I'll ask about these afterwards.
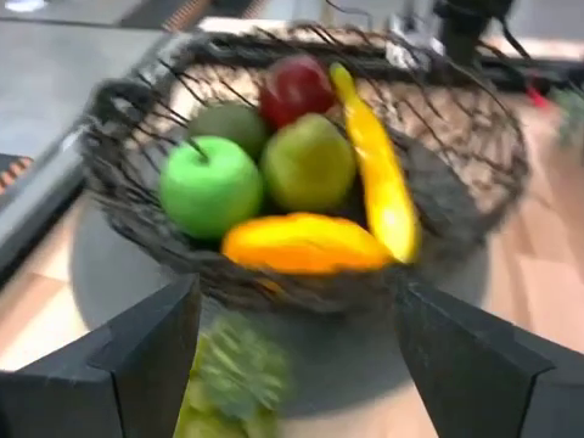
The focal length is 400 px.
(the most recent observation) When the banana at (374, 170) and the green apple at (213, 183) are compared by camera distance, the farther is the banana.
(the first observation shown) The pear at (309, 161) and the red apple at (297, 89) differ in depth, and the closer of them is the pear.
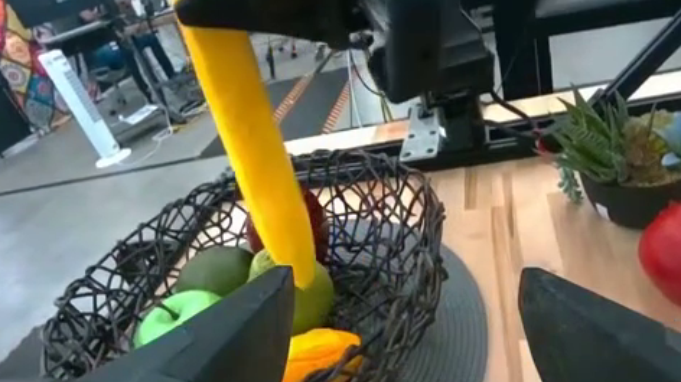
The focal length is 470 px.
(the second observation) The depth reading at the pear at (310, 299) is 36.3 cm.
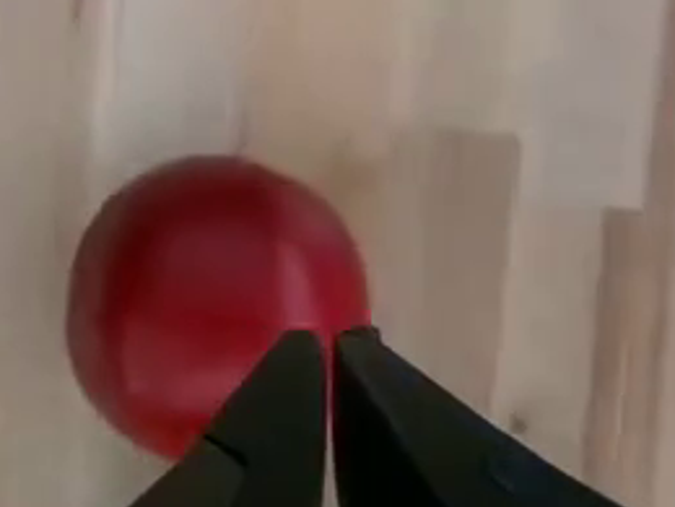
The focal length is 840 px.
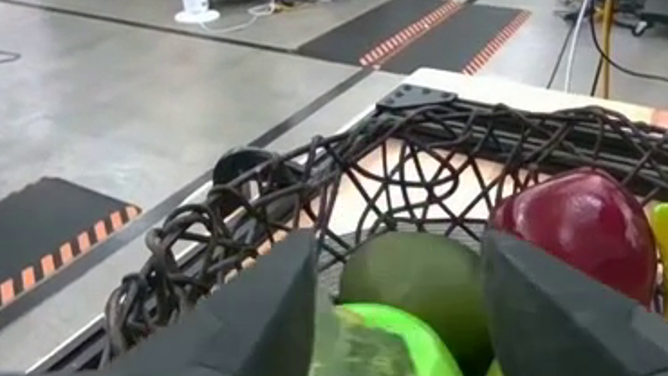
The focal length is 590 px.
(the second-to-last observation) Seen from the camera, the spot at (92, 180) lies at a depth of 25.6 cm.
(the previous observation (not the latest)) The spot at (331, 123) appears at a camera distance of 26.4 cm.
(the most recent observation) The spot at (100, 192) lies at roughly 199.2 cm from the camera.
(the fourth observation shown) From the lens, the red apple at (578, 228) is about 26.4 cm away.
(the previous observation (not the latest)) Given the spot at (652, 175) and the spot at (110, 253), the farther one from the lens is the spot at (652, 175).
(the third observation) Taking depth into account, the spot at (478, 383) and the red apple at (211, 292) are 11.7 cm apart.
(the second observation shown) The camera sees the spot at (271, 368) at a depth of 8.9 cm.
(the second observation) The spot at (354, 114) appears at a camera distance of 302.2 cm.
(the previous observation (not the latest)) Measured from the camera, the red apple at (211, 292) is 19.6 cm away.
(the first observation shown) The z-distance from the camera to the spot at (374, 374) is 26.0 cm.
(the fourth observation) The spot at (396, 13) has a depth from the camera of 353.7 cm.
